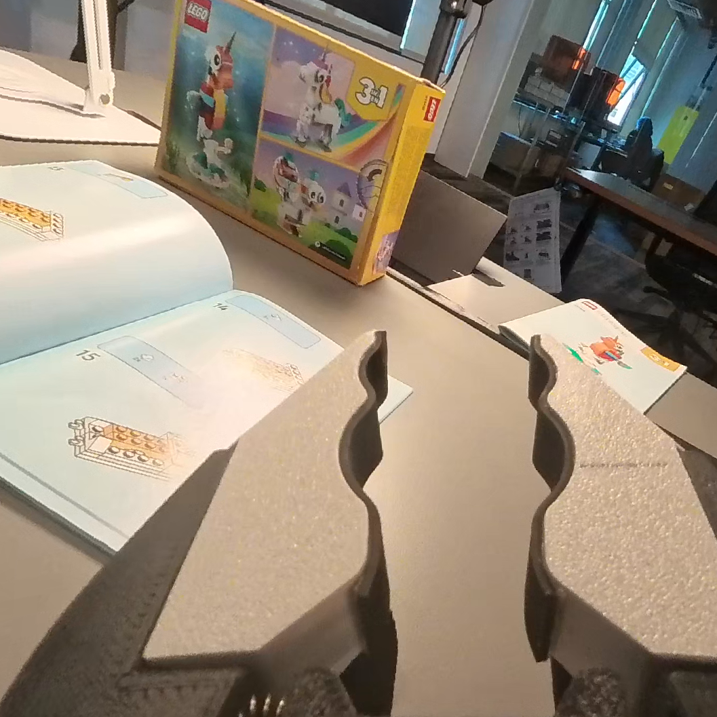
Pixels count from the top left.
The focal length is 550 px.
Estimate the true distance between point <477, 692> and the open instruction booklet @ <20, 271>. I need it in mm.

237 mm.

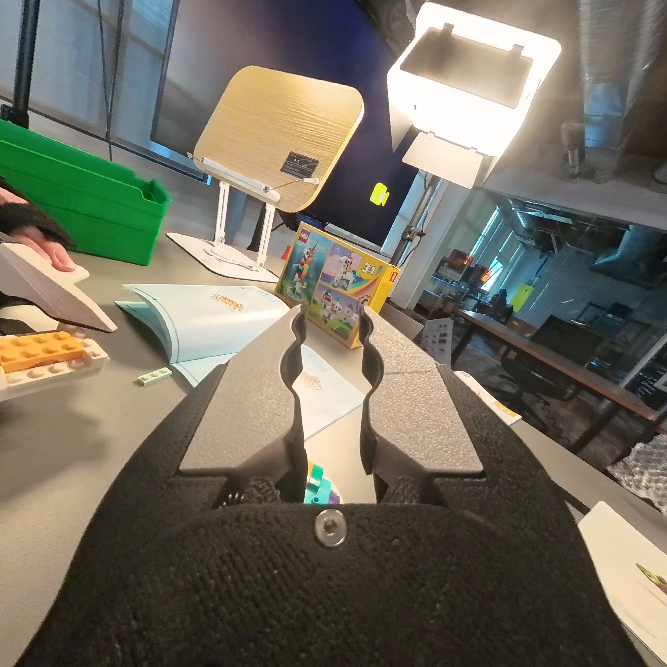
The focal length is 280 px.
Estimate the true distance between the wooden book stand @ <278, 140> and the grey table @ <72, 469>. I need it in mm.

576 mm.

